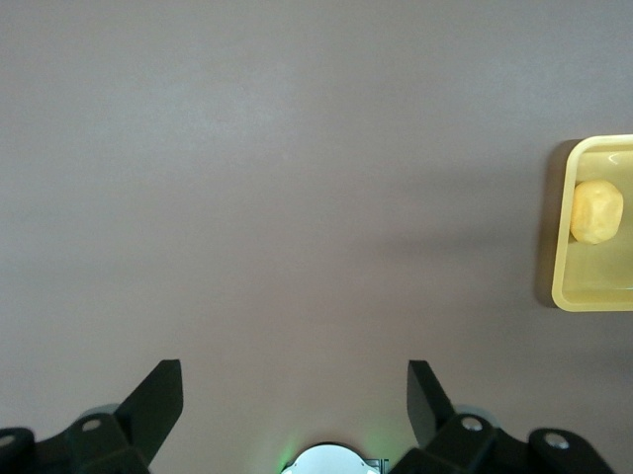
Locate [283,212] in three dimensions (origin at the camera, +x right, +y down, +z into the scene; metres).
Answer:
(-0.056, -0.044, 0.592)

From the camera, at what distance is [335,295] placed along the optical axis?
619mm

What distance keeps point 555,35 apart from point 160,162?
1.914 feet

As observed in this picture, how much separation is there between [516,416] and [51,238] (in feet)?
2.752

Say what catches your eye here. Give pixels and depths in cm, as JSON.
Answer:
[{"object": "yellow-orange potato", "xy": [595, 209], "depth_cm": 51.4}, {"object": "tray", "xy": [593, 287], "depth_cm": 58.5}]

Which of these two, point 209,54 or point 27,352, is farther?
point 27,352

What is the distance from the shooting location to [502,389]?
2.092 ft

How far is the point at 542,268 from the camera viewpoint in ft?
1.913

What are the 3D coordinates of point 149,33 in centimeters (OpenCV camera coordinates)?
(-24.1, -29.7, 54.0)

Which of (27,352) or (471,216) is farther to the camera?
(27,352)

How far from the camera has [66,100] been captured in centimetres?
57.3

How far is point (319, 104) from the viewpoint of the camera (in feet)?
1.799

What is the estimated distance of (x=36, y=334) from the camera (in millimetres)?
682

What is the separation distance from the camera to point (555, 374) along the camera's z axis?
2.046 feet

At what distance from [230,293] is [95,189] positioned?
272 millimetres

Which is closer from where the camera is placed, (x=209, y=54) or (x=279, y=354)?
(x=209, y=54)

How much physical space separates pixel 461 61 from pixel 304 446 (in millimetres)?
685

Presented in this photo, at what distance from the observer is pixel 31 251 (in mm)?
642
